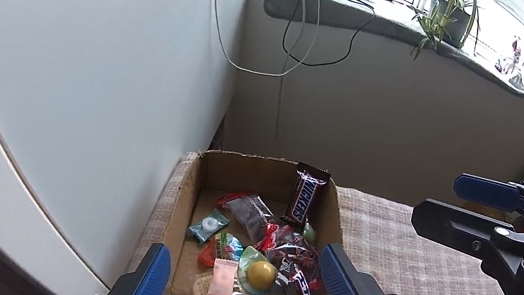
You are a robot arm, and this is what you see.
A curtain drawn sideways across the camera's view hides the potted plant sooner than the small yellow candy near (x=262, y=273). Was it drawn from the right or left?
right
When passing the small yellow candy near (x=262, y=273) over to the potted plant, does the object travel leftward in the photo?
no
